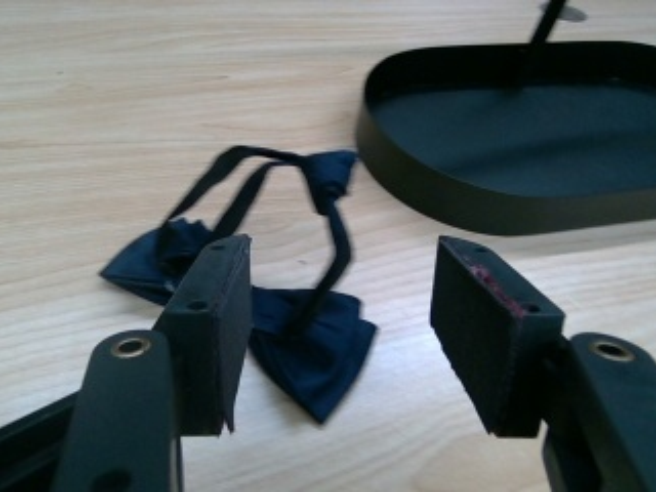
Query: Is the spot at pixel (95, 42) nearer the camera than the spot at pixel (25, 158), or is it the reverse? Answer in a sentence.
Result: Comparing the spot at pixel (95, 42) and the spot at pixel (25, 158), the smaller distance from the camera belongs to the spot at pixel (25, 158).
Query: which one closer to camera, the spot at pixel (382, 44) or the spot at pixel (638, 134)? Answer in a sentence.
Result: Of the spot at pixel (382, 44) and the spot at pixel (638, 134), nearest the camera position is the spot at pixel (638, 134).
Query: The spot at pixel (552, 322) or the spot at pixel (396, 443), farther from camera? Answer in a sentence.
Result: Of the spot at pixel (552, 322) and the spot at pixel (396, 443), the one farther from the camera is the spot at pixel (396, 443).
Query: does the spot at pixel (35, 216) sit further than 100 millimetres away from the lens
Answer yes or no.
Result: Yes.
